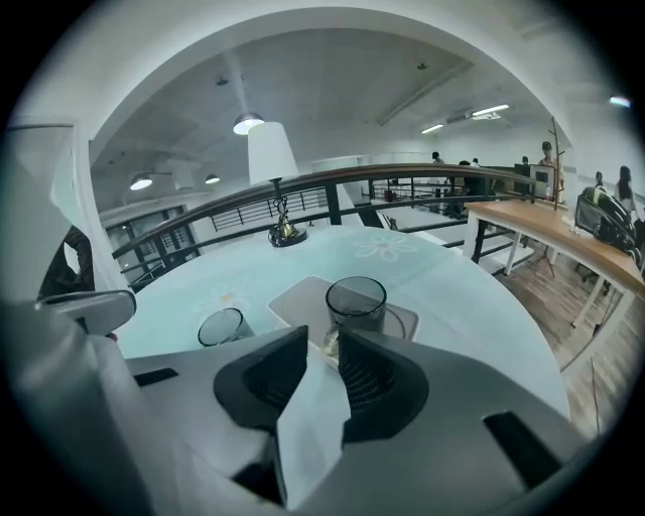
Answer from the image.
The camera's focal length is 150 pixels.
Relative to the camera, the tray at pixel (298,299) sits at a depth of 8.1 inches.
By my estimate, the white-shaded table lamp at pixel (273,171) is 15.0 inches from the camera.
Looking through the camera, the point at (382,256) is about 12.5 inches away.
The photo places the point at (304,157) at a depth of 176.6 inches.
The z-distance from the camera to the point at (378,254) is 12.9 inches.
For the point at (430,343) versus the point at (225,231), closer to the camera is the point at (430,343).
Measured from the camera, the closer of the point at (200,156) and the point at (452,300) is the point at (452,300).
